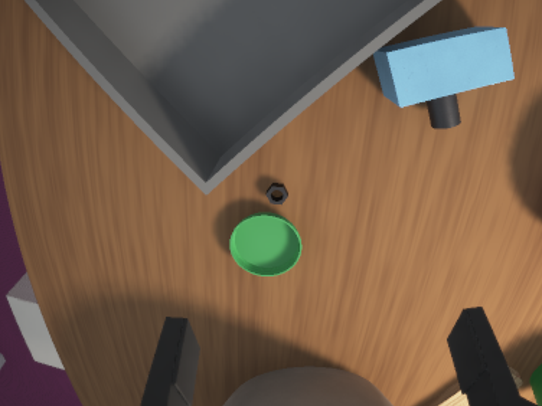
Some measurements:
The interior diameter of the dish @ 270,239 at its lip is 5 centimetres.
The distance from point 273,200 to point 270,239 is 3 centimetres.
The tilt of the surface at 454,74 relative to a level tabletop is 0°.
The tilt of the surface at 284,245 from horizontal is 0°.
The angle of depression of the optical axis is 64°.
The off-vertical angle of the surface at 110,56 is 0°.
